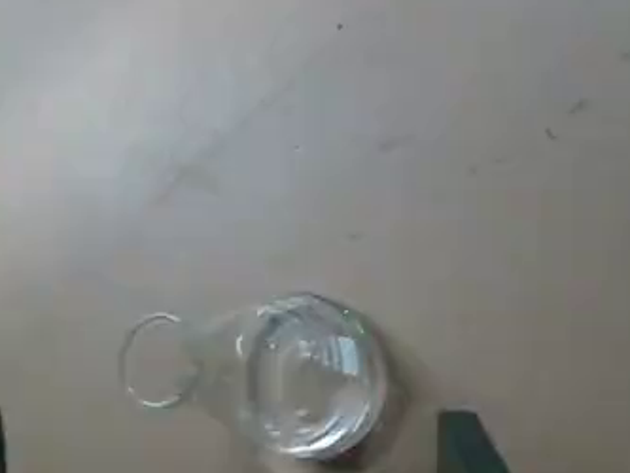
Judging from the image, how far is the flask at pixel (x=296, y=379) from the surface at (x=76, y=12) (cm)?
Roughly 33.0 cm in a straight line.
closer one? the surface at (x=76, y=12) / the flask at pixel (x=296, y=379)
The flask at pixel (x=296, y=379) is nearer the lens.
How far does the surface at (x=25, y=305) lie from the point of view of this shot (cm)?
It's about 49.9 cm away.
